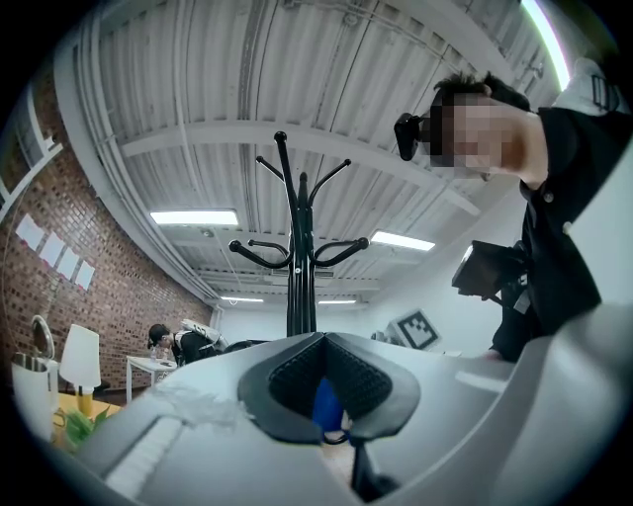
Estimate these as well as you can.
Find any pole. Give the pixel, then the depth in meters.
=> (x=302, y=275), 0.27 meters
How far does the point at (x=359, y=255) sit from the point at (x=434, y=265)? Report lengths in meters.
=> 1.76 meters
